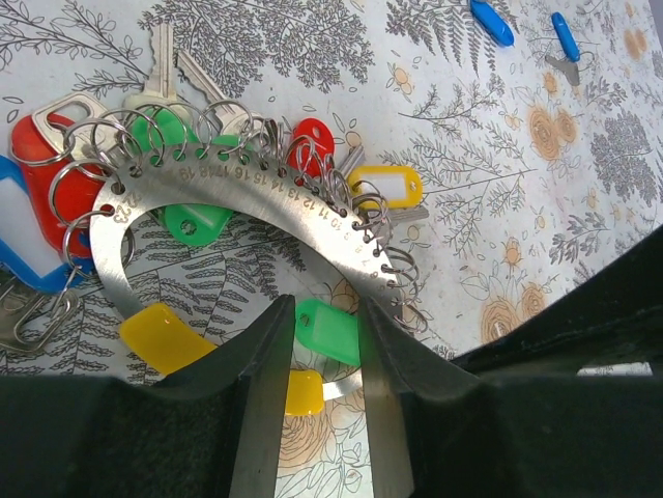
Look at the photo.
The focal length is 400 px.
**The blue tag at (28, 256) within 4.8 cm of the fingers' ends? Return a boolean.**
False

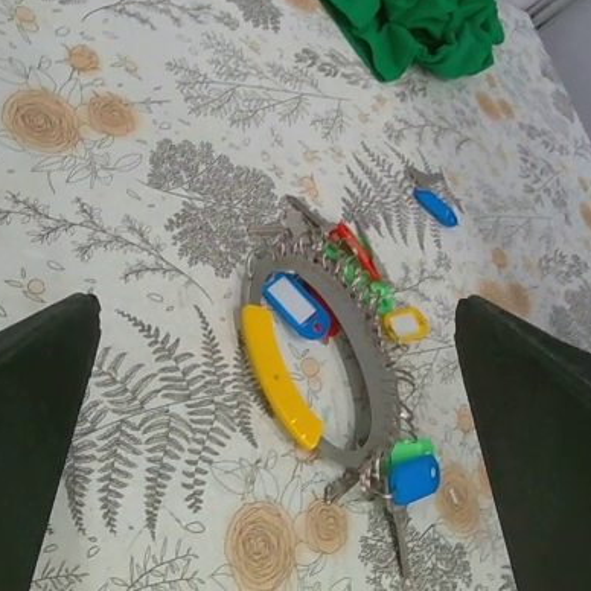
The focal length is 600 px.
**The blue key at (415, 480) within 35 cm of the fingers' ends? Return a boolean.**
True

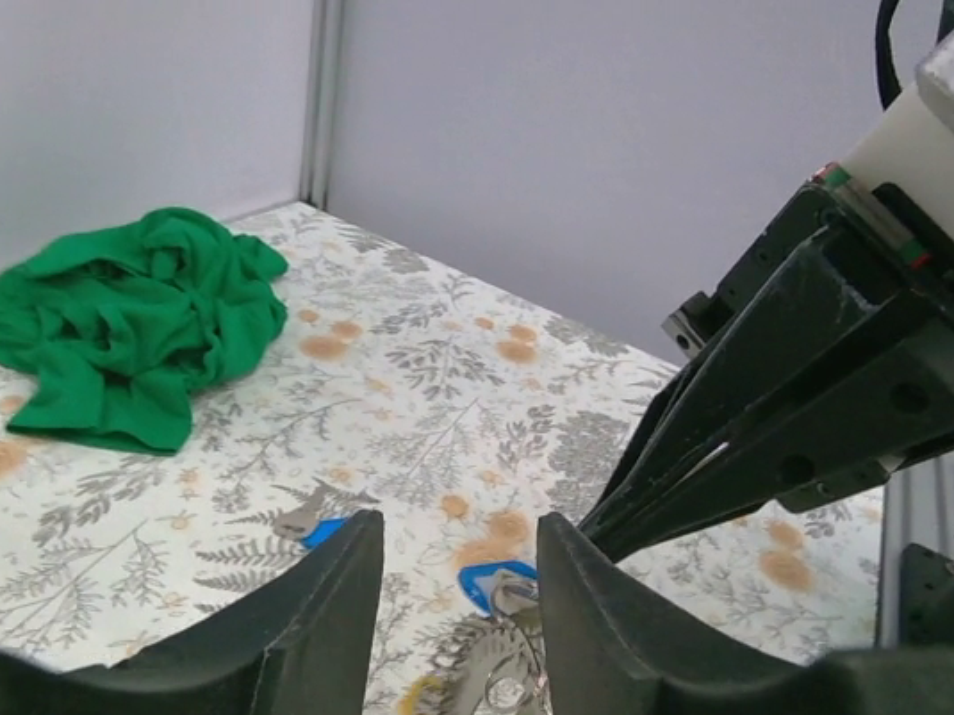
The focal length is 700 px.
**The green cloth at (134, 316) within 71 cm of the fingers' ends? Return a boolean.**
True

